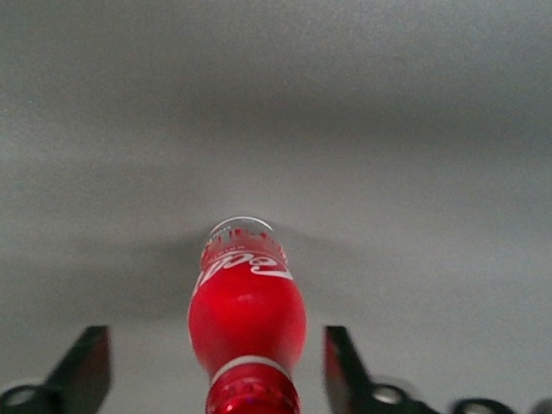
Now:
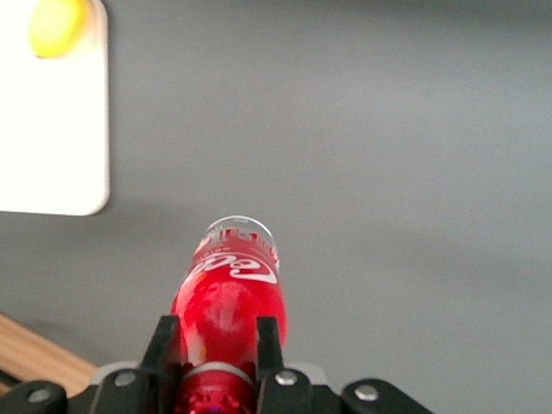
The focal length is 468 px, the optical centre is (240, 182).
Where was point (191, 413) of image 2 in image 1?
moved
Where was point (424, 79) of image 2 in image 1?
[383, 256]
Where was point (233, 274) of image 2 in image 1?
moved
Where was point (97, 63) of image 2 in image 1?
out of view
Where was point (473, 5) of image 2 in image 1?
[457, 129]
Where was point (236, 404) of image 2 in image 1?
moved
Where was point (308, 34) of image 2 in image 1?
[172, 192]
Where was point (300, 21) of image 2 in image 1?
[157, 170]
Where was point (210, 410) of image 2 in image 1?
moved
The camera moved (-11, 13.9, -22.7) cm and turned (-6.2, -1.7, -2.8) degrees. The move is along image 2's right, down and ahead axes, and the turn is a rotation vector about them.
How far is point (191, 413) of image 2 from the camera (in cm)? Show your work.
Same point in image 1: it moved, so can't triangulate
Depth by eye ≈ 12.4 cm
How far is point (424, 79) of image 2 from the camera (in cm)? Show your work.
Same point in image 1: (383, 256)
Lens distortion: small
With the camera's turn undone = (383, 256) rotated by (6.2, 1.7, 2.8) degrees = (394, 212)
Disparity in y = 212 - 79 = 133 px
Pixels from centre = 212 - 182 = 30 px
Depth = (focal length · move down - pixels from centre · move ahead) / disparity = (468 · 13.9 - 30 · (-22.7)) / 133 = (6505.2 - (-681)) / 133 = 7186.2 / 133 = 54.0 cm
